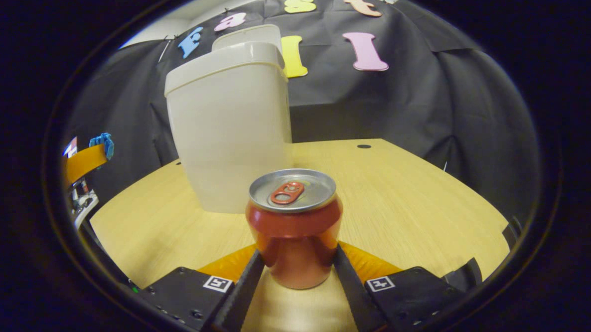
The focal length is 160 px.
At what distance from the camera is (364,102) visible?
62.2 centimetres

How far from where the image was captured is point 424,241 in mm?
132

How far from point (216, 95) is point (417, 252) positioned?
35.2cm

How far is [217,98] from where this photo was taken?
18.5 centimetres

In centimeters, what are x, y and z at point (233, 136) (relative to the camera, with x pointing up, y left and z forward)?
(4.8, 8.7, 21.0)

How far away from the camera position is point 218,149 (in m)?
0.216

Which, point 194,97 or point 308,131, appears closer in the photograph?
point 194,97

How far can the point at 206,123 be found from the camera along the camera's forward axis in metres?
0.199

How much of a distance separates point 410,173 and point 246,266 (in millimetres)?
401

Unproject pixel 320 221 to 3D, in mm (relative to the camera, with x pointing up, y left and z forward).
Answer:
(-36, -14, 85)

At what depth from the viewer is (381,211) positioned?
21.4 cm

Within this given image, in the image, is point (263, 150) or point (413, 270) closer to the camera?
point (413, 270)

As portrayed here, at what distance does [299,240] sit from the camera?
0.081 metres

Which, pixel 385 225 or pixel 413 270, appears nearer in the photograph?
pixel 413 270

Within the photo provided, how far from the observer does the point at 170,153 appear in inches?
35.02

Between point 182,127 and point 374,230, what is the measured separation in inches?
13.19

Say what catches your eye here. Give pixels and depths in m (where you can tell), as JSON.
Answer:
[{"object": "red pop can", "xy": [294, 229], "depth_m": 0.081}, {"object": "bin", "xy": [229, 124], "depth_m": 0.202}, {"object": "paper", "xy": [103, 142]}]

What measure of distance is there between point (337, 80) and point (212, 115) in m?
0.623
